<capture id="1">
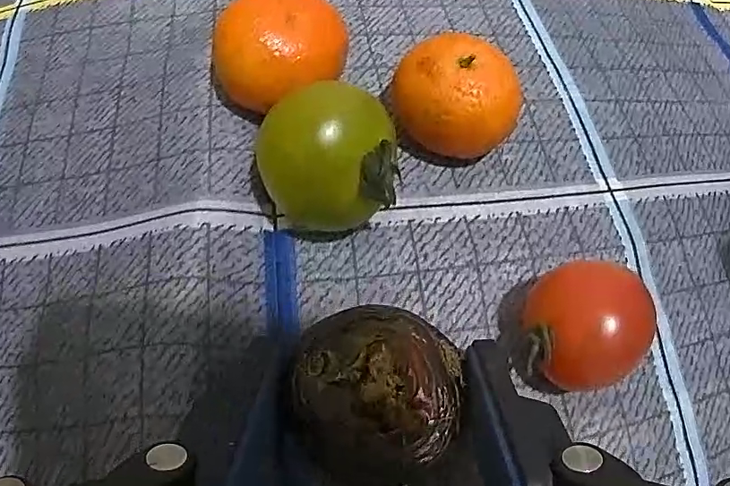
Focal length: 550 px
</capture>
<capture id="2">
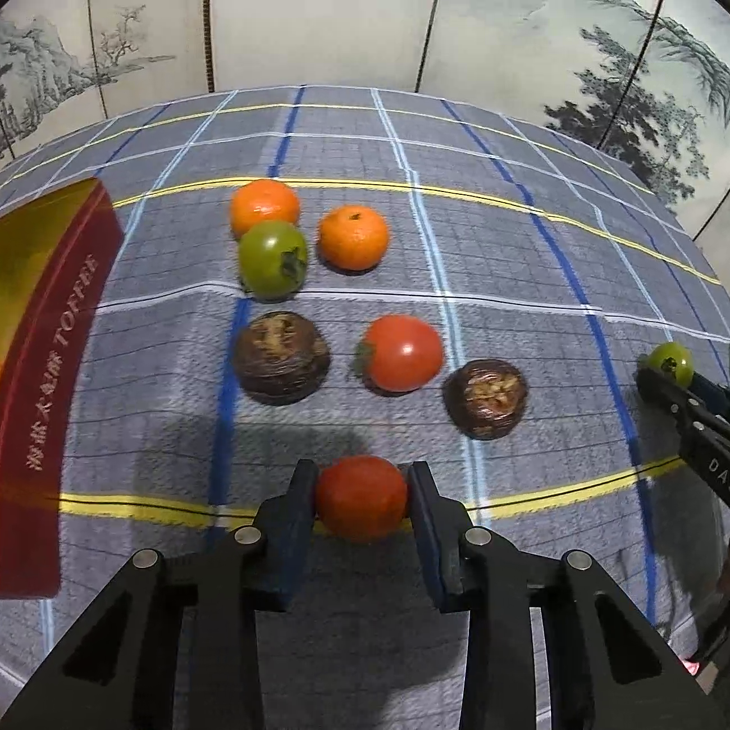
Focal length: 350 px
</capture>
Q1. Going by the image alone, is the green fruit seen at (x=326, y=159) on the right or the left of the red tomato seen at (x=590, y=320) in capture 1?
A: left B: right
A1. A

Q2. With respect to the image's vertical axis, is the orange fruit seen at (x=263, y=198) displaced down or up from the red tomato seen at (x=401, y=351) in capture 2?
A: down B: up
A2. B

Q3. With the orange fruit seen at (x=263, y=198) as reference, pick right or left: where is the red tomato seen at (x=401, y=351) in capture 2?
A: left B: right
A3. B

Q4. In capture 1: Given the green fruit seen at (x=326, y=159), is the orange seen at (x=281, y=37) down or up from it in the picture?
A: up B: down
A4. A

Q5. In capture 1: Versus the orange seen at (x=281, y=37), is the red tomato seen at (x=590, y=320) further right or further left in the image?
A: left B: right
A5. B

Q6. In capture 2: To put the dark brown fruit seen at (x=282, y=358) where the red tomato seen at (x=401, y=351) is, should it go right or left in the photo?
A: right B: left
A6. A

